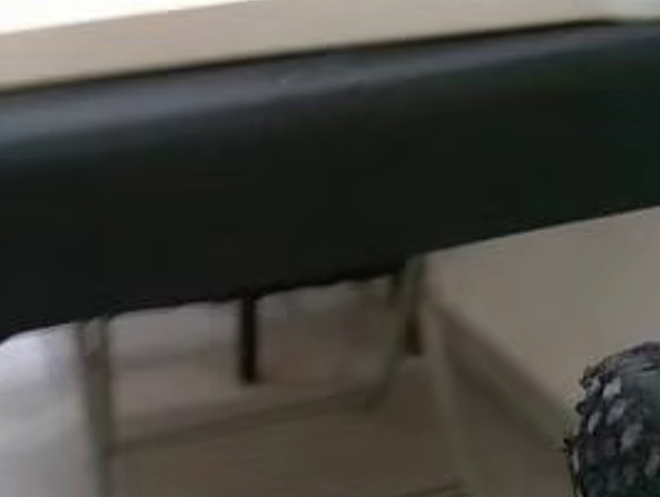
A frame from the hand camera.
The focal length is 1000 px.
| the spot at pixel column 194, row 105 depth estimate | 546mm. |
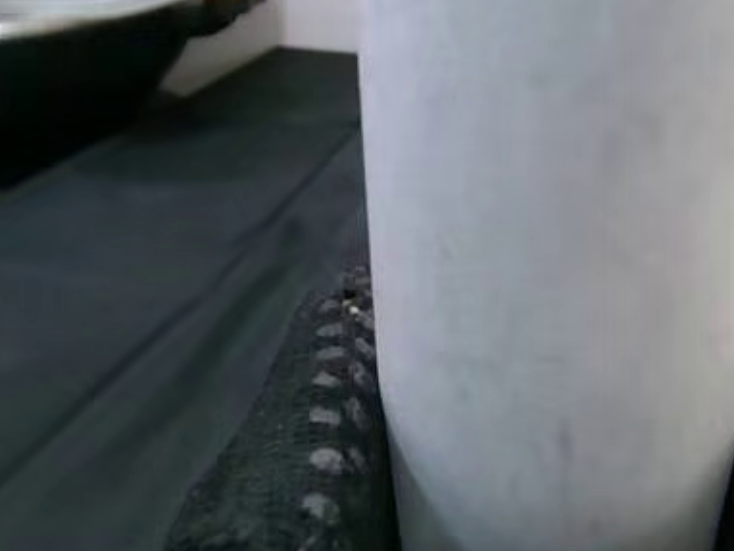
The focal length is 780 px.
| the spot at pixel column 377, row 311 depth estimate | 64mm. |
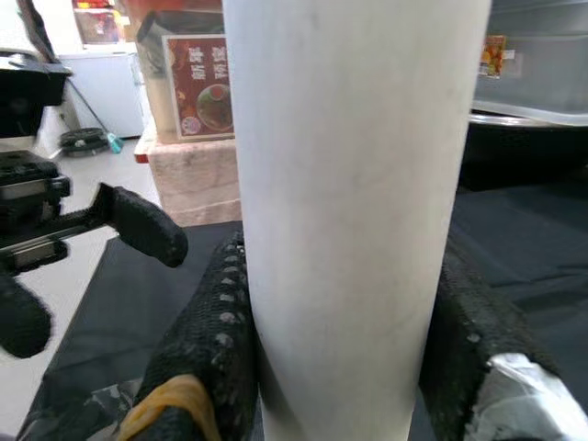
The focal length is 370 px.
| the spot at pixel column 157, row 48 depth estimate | 631mm. |
